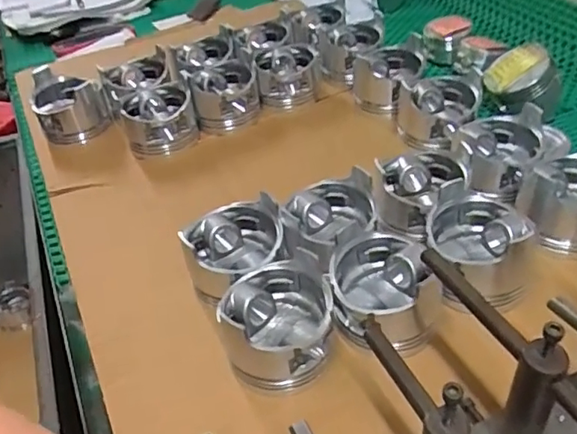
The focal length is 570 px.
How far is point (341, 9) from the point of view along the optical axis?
0.89 metres

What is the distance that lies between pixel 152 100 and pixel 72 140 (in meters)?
0.12

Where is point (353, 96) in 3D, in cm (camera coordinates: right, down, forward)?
(8.7, -16.2, 76.4)

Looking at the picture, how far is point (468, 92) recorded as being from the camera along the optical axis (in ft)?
2.18

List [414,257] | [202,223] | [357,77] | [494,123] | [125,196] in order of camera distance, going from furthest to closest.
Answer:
[357,77] > [125,196] > [494,123] > [202,223] > [414,257]

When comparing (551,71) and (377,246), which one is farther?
(551,71)

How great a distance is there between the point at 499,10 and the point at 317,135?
2.046ft

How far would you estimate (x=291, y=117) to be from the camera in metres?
0.77

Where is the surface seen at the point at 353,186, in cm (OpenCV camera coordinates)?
(6.2, -2.9, 53.9)

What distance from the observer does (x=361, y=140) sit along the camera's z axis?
726 mm

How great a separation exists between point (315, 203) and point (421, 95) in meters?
0.24

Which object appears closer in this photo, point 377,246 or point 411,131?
point 377,246

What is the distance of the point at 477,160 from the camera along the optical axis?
1.837 feet

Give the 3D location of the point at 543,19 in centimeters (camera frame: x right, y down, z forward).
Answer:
(46.8, -36.1, 103.7)

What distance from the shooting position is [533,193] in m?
0.53

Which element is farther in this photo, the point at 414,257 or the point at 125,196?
the point at 125,196

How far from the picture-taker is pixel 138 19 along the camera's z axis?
50.50 inches

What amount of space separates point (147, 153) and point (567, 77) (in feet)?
2.31

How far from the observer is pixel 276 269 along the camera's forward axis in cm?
47.9

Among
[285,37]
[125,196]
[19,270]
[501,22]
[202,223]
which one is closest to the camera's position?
[202,223]

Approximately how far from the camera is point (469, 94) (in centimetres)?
66.3

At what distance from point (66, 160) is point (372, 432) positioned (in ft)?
1.69

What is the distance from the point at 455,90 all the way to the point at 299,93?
0.684ft
